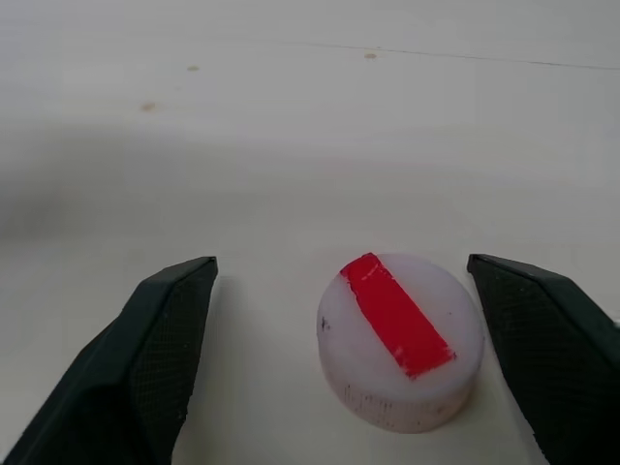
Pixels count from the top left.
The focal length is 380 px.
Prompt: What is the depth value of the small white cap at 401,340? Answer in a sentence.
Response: The image puts the small white cap at 401,340 at a depth of 8.0 centimeters.

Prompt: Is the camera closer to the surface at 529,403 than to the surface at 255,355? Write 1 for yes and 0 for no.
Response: 1

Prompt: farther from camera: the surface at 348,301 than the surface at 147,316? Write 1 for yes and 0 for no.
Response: 1

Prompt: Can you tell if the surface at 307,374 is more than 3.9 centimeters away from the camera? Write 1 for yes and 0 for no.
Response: 1

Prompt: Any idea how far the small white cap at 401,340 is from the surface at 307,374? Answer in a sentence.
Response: Taking depth into account, the small white cap at 401,340 and the surface at 307,374 are 2.9 centimeters apart.

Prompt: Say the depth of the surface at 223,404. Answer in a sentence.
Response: The surface at 223,404 lies at roughly 9.3 centimeters from the camera.

